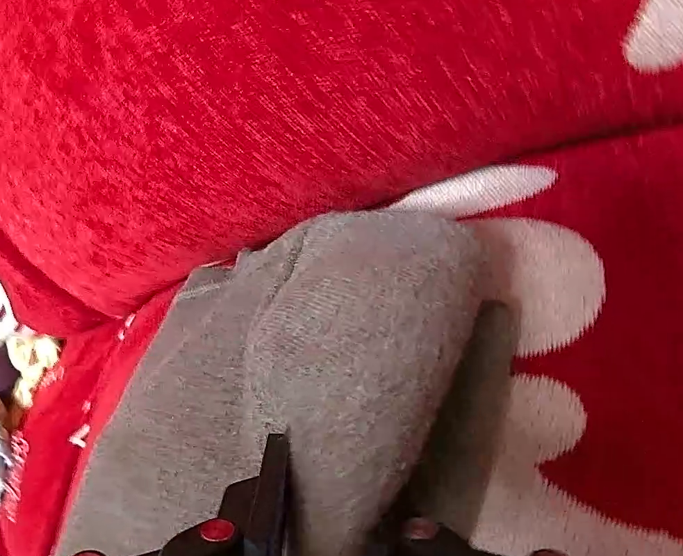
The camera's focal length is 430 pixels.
Q: From this vantage point, how far off is point x=275, y=136?
A. 6 in
B. 12 in
A: A
Q: I'm checking: point x=415, y=449 further than 6 in from the camera?
A. Yes
B. No
A: B
Q: Taking depth into account, what's the distance between point x=648, y=362 and point x=275, y=136?
A. 18 in
B. 9 in
C. 6 in
D. 12 in
A: C
Q: i need the depth for point x=153, y=67
A. 10 in
B. 6 in
A: B
